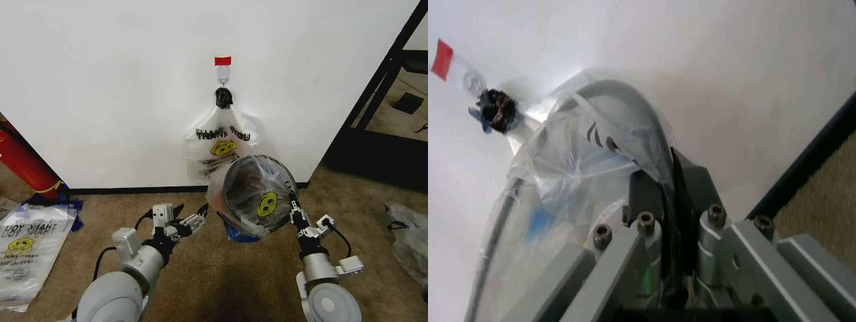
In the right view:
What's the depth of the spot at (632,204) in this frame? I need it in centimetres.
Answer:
~9.6 cm
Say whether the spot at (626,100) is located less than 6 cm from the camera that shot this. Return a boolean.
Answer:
false
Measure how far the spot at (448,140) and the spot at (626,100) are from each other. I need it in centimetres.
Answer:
~47.5 cm
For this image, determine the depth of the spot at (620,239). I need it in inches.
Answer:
~3.0 in
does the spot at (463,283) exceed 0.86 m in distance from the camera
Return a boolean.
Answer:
false
